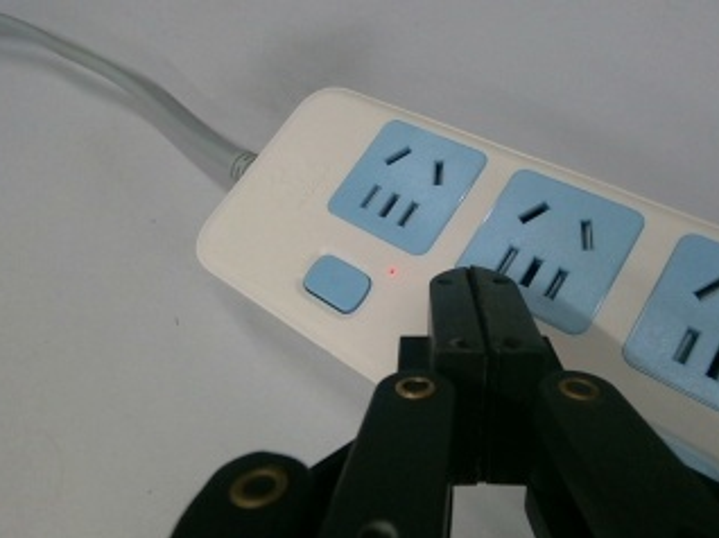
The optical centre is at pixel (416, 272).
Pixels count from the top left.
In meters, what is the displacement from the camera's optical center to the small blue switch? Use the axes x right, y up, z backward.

(-0.020, -0.002, -0.124)

